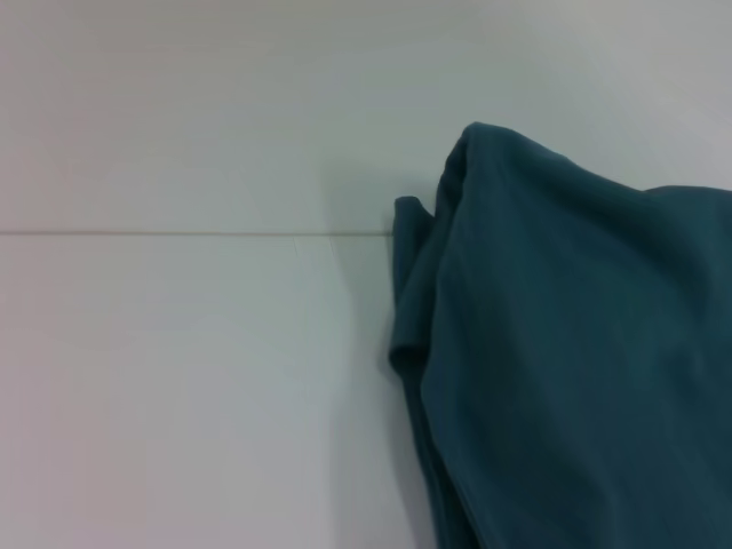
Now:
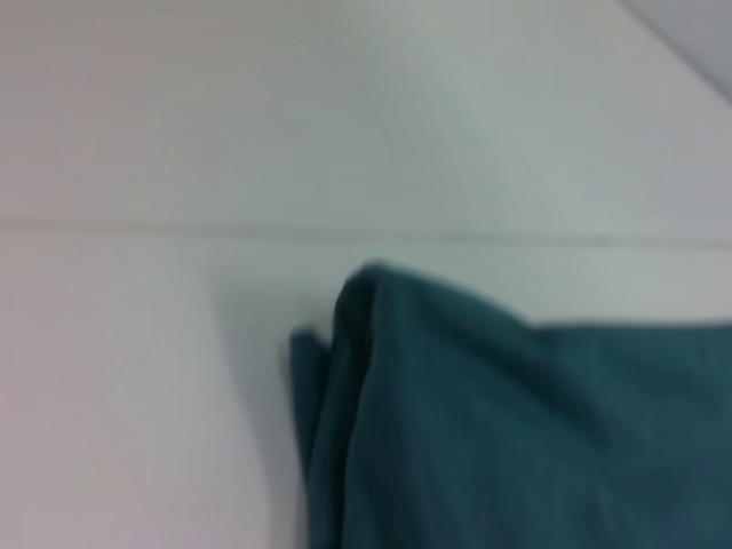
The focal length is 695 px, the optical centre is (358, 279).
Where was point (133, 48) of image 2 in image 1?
[267, 60]
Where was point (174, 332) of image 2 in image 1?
[313, 356]
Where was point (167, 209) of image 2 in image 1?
[303, 222]
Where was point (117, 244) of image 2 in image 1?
[251, 260]
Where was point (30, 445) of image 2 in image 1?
[157, 485]
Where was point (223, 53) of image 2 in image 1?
[359, 58]
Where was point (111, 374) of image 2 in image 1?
[245, 404]
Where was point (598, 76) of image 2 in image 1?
out of view
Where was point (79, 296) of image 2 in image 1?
[212, 317]
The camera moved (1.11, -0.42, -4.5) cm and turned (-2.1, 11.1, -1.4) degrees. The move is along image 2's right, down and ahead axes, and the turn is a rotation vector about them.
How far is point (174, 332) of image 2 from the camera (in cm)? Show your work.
Same point in image 1: (313, 356)
Lens distortion: small
Corrected for the turn = (313, 356) rotated by (2.1, -11.1, 1.4) degrees = (173, 329)
Parallax in y = 329 - 332 = -3 px, too small to triangulate
Depth ≈ 31.2 cm
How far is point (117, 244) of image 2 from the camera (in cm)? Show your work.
Same point in image 1: (251, 260)
Lens distortion: small
Corrected for the turn = (251, 260) rotated by (2.1, -11.1, 1.4) degrees = (108, 228)
Parallax in y = 228 - 244 = -16 px
Pixels from centre = 228 - 279 = -51 px
Depth = (focal length · move down - pixels from centre · move ahead) / parallax = (695 · (-0.42) - (-51) · (-4.5)) / (-16) = (-291.9 - 229.5) / (-16) = -521.4 / (-16) = 32.6 cm
